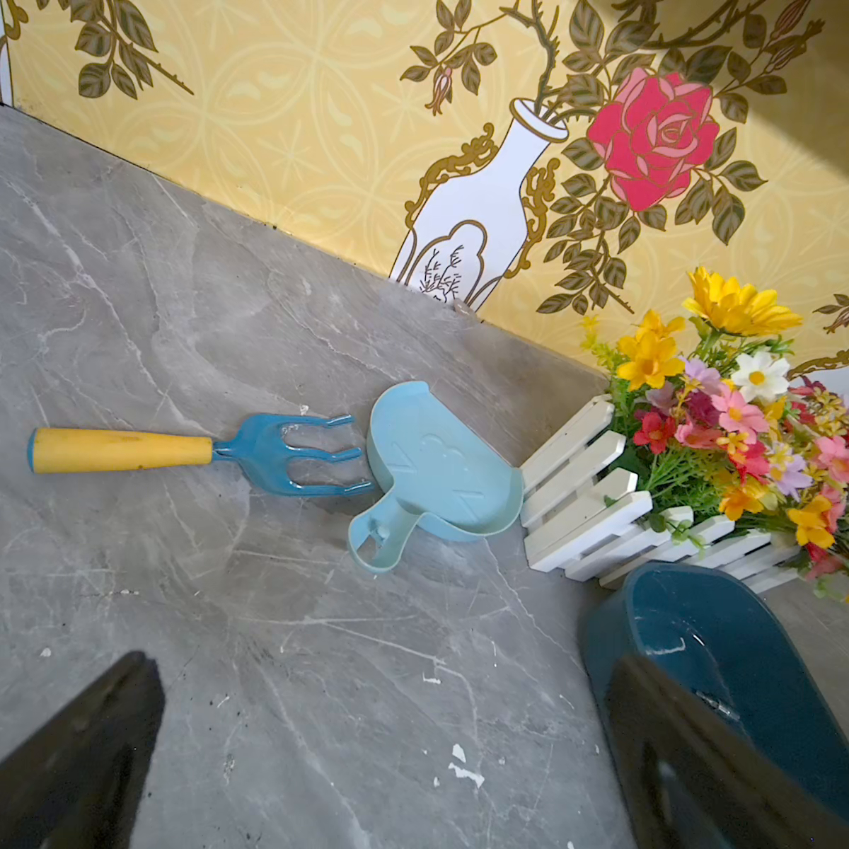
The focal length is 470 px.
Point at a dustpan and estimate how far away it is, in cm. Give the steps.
Position in the image: (451, 487)
Edges: (392, 387), (445, 539)
Size in pixels = √((445 − 392)² + (539 − 387)²) = 161 px
Real size ≈ 13.4 cm
Depth = focal length × real size / size in pixels = 470 × 13.4 / 161 = 39.1 cm
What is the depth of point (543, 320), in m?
0.62
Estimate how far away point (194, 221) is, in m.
0.48
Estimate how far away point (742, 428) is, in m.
0.27
